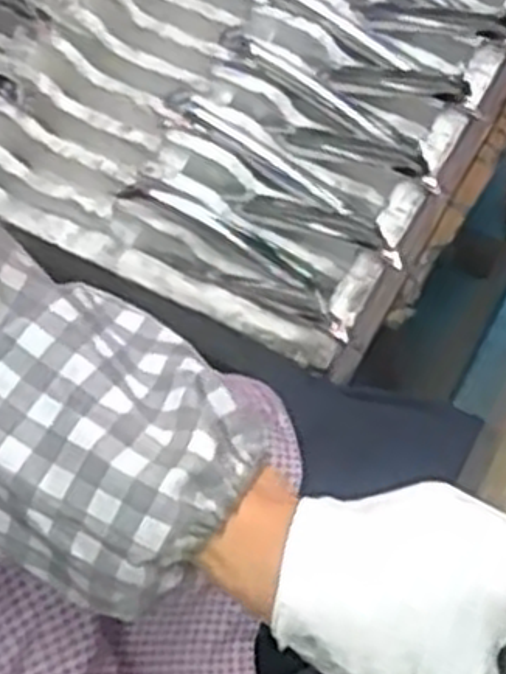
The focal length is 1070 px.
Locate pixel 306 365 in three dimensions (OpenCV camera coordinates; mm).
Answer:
(37, 19, 730)

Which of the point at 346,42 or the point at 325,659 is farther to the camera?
the point at 346,42

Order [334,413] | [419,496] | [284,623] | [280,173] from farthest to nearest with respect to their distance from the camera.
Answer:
[280,173]
[334,413]
[419,496]
[284,623]

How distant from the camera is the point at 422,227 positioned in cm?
82.2

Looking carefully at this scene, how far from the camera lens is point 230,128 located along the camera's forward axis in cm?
81.8

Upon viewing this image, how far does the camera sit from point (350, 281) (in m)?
0.75

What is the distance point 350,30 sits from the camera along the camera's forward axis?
86.0cm

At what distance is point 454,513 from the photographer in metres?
0.39

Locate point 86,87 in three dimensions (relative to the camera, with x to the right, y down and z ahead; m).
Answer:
(-0.138, -0.206, 0.880)

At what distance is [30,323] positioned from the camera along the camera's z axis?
38.5cm

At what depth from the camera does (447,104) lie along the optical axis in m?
0.81

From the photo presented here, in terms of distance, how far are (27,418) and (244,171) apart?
0.47 meters

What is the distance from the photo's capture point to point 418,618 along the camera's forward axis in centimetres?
35.7

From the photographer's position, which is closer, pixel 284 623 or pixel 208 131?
pixel 284 623

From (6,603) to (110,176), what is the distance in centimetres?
44.2

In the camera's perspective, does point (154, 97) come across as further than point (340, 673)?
Yes

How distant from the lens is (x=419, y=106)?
821mm

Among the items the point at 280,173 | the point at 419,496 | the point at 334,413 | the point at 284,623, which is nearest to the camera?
the point at 284,623

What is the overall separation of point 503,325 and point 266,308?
2.369 ft

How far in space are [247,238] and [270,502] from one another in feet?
1.34

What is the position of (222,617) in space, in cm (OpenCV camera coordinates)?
(-1.5, 14.8, 58.1)

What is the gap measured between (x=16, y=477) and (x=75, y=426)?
2.6 cm

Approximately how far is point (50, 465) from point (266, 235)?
44.5cm
